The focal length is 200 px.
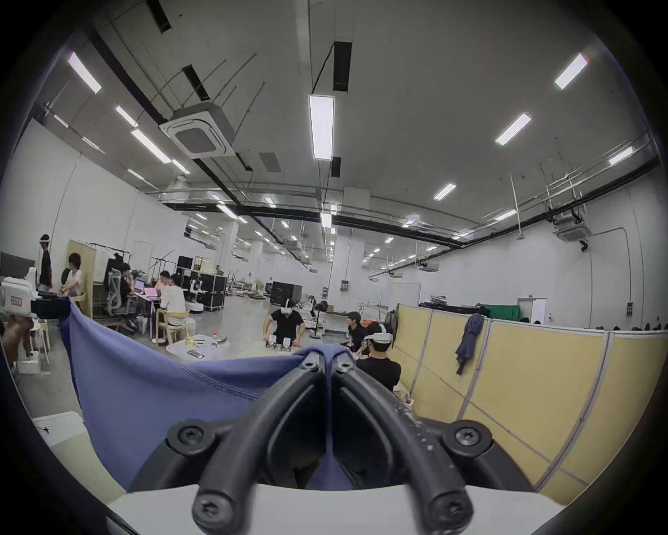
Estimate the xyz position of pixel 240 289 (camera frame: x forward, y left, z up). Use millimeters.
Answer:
(8030, 4129, -934)

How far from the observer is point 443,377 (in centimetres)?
152.4

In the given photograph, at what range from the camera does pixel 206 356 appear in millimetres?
1370

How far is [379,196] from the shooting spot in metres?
7.227

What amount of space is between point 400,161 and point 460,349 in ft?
17.368

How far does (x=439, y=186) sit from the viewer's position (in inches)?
223.22

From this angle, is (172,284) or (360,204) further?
(360,204)

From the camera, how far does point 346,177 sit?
21.037 feet

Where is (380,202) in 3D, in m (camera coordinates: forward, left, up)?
(7.394, -1.828, 2.569)

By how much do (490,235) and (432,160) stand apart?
2828 millimetres

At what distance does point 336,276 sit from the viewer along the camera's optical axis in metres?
6.521

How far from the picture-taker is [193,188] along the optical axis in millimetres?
5806

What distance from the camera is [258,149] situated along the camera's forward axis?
507.5 centimetres

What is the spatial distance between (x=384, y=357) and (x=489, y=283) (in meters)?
7.627

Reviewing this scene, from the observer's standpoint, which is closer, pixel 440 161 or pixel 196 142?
pixel 196 142

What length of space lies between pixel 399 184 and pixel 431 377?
611.4cm

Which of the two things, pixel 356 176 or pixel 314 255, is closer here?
pixel 356 176

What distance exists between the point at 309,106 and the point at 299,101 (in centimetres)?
247.1

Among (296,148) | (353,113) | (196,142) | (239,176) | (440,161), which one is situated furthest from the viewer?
(239,176)

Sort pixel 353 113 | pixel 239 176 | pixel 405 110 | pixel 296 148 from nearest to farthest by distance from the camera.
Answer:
pixel 405 110, pixel 353 113, pixel 296 148, pixel 239 176

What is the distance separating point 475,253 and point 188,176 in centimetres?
1289.0

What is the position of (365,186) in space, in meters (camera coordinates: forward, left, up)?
(6.730, -1.113, 2.970)

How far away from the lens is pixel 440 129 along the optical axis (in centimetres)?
338.4
